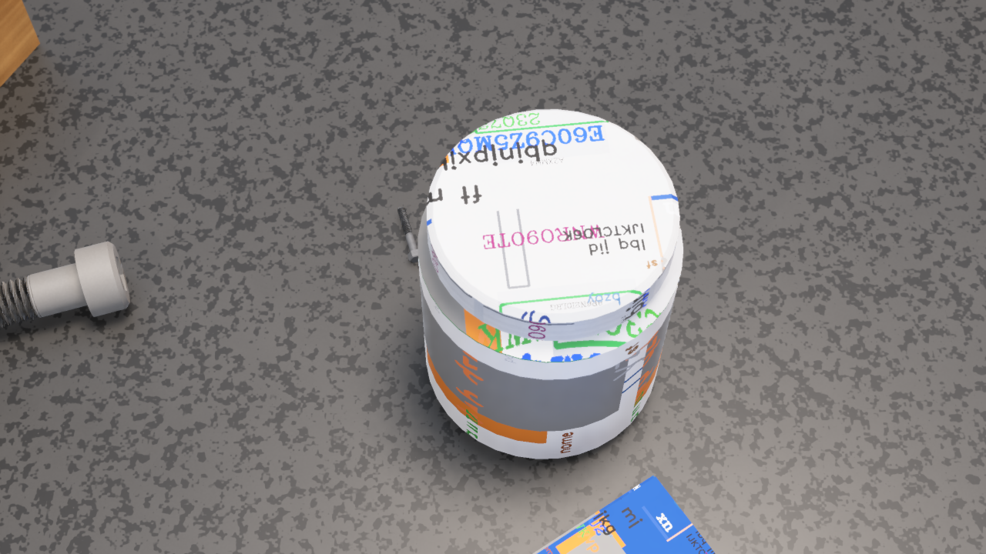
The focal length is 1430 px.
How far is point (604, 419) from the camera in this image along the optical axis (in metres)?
0.46

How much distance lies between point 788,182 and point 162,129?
24.2 centimetres

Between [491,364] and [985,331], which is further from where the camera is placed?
[985,331]

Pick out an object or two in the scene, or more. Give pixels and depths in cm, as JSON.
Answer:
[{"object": "jar", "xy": [548, 281], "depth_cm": 40.6}]

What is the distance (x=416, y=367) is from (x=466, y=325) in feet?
0.28

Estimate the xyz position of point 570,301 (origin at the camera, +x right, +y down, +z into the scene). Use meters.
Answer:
(0.022, 0.007, 0.403)

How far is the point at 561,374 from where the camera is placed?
423 millimetres

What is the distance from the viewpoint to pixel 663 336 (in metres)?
0.45

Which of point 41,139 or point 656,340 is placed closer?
point 656,340

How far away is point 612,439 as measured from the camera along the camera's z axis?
0.49 meters

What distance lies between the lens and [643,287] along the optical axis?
1.333 ft

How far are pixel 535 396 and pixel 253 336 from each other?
0.402 feet

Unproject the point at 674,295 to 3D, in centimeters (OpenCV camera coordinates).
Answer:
(5.5, 0.5, 43.2)

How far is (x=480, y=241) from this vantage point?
412 millimetres

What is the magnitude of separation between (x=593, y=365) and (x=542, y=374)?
0.60 inches

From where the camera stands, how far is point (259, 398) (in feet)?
1.63

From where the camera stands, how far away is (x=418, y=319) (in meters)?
0.51
